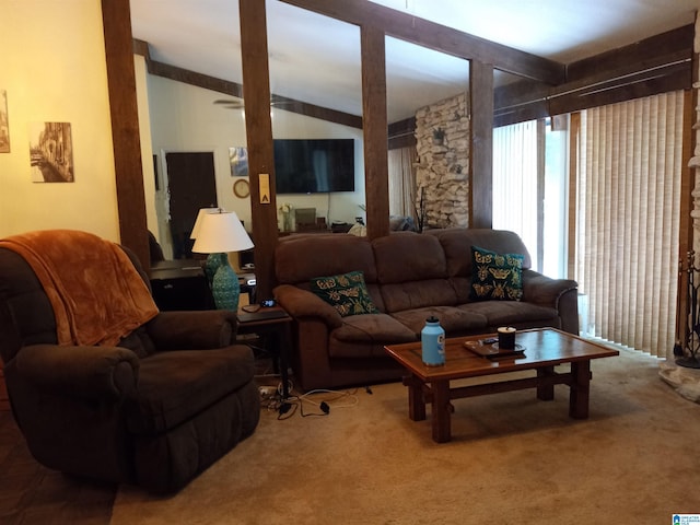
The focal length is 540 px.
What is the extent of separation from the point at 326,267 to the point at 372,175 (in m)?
0.91

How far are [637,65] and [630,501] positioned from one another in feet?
9.68

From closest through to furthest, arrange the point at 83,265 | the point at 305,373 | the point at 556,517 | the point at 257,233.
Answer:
the point at 556,517 < the point at 83,265 < the point at 305,373 < the point at 257,233

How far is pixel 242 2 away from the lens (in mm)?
3881

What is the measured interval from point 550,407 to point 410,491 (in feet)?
3.96

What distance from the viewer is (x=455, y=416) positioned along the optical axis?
3002 mm

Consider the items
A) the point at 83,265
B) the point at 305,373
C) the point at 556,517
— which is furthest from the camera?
the point at 305,373

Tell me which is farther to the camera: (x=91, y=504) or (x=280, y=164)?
(x=280, y=164)

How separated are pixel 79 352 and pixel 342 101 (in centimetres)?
297

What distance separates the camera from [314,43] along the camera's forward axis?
4281 mm

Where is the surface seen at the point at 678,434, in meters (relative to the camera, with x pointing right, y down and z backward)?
(1.65, 0.86, -2.70)

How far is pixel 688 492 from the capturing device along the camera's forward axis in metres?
2.20

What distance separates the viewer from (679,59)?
3.46 meters

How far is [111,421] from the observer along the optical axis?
221 centimetres

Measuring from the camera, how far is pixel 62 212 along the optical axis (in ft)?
11.8

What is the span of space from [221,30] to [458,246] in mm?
2466

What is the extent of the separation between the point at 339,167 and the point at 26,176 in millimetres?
2234

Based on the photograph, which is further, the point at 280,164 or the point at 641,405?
the point at 280,164

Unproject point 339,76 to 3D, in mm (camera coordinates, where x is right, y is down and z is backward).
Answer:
(-85, -1525, -4406)

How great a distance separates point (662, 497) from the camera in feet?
7.15

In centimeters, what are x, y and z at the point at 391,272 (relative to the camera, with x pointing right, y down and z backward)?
(32, 8, -415)

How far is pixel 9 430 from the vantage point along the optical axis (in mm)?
2959
